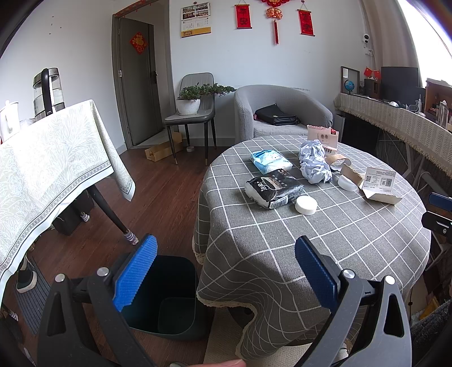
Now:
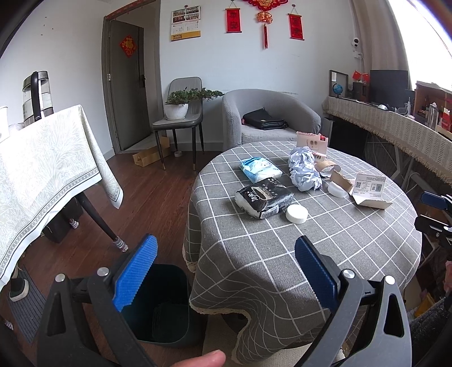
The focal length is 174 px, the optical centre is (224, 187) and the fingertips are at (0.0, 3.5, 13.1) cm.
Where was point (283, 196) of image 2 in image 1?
[292, 186]
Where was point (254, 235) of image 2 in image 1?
[262, 225]
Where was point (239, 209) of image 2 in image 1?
[248, 199]
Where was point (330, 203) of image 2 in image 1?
[340, 196]
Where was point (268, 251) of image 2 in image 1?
[276, 241]
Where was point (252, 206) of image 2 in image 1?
[261, 196]
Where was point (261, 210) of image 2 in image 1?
[270, 200]
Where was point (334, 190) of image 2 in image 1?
[344, 184]
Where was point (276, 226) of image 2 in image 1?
[285, 216]
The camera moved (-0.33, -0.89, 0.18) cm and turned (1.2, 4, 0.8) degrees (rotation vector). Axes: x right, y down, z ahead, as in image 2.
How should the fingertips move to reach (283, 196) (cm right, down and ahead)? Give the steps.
Same point in image 1: (292, 186)
Lens distortion: small
Without the rotation = (292, 186) rotated by (-1.2, -4, -0.8) degrees = (278, 189)
Disparity in y = 189 − 196 = -7 px, too small to triangulate
Estimated depth ≈ 23.3 cm
Right of the camera ≈ 8.1 cm
Down from the camera ≈ 1.2 cm
From the fingertips = (right, down, depth) − fingertips = (8.1, 1.2, 23.3) − (0.0, 3.5, 13.1) = (8.1, -2.3, 10.2) cm
Would the fingertips close on that exact spot? no
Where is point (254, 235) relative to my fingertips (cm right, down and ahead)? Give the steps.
Same point in image 1: (262, 225)
Lens distortion: small
Without the rotation = (262, 225) rotated by (-1.2, -4, -0.8) degrees = (250, 228)
Disparity in y = 228 − 235 = -7 px, too small to triangulate
Estimated depth ≈ 20.0 cm
Right of the camera ≈ 3.5 cm
Down from the camera ≈ 5.8 cm
From the fingertips = (right, down, depth) − fingertips = (3.5, 5.8, 20.0) − (0.0, 3.5, 13.1) = (3.5, 2.3, 6.9) cm
Would the fingertips close on that exact spot? no
